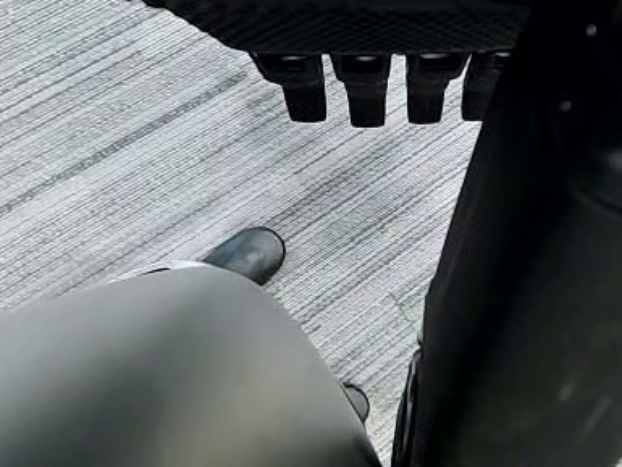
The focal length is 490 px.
Under 20 centimeters from the camera, the spot at (367, 41)?
Yes.
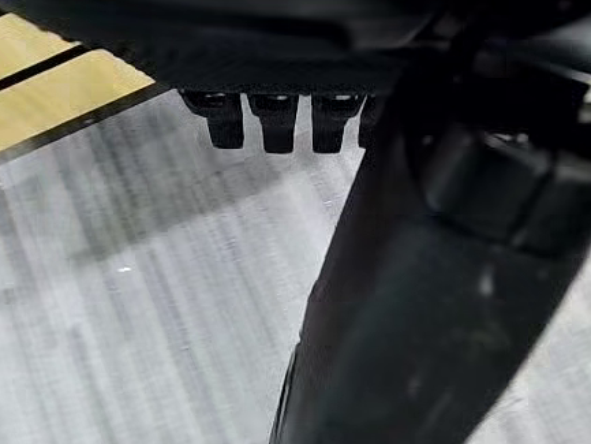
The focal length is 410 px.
Under 50 centimeters from the camera, the spot at (27, 314)?
No.
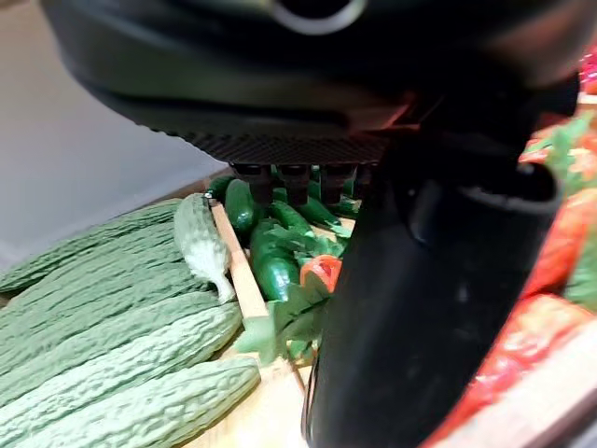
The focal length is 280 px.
Under 2 centimeters from the camera, the spot at (517, 235)?
No.
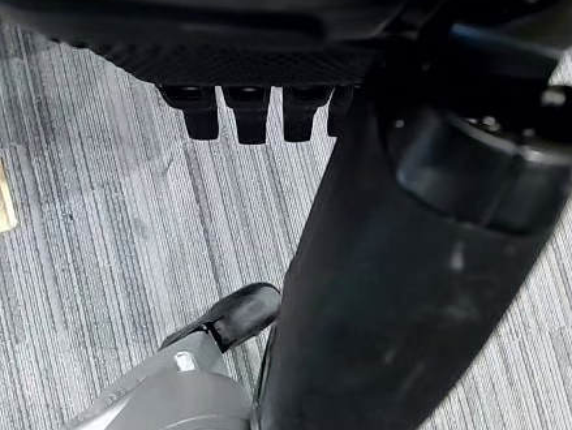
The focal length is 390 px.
Under 30 centimeters from the camera, the spot at (48, 263)?
No.
